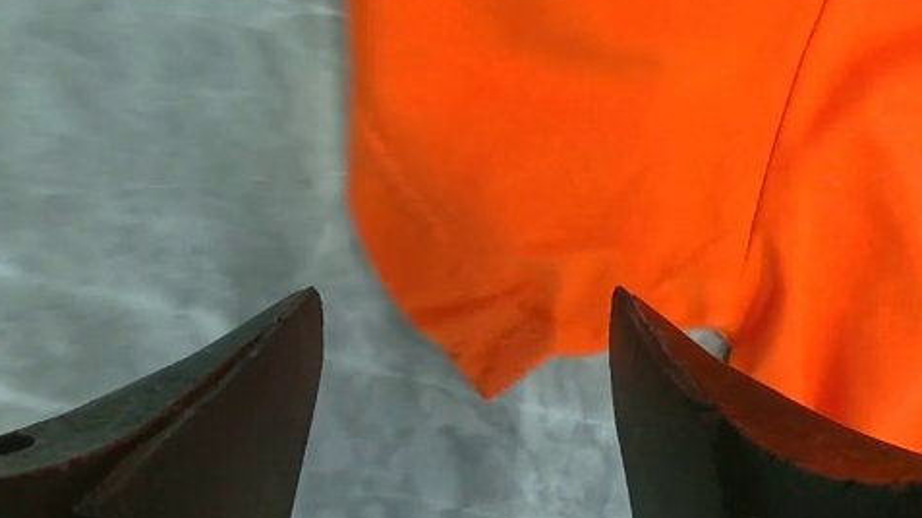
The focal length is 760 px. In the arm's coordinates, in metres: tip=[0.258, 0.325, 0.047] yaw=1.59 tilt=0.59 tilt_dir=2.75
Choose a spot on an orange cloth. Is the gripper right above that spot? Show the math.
Orange cloth: pixel (725, 35)
Going straight down, the gripper lands at: (437, 261)
Gap right in the picture: about 0.068 m
Gap up in the picture: about 0.048 m
Picture right, in the arm's axes = (cos(yaw), sin(yaw)) = (cos(1.59), sin(1.59)) = (-0.019, 1.000)
Picture up, in the arm's axes = (-sin(yaw), cos(yaw)) = (-1.000, -0.019)
Move = gap right * picture right + gap up * picture up = 0.068 * (-0.019, 1.000) + 0.048 * (-1.000, -0.019) = (-0.049, 0.067) m
Goal = tip + move = (0.258, 0.325) + (-0.049, 0.067) = (0.209, 0.392) m
Distance to move = sqrt((-0.049)^2 + 0.067^2) = 0.083 m
Lined up (within 0.02 m)? 0.083 >= 0.02, so no
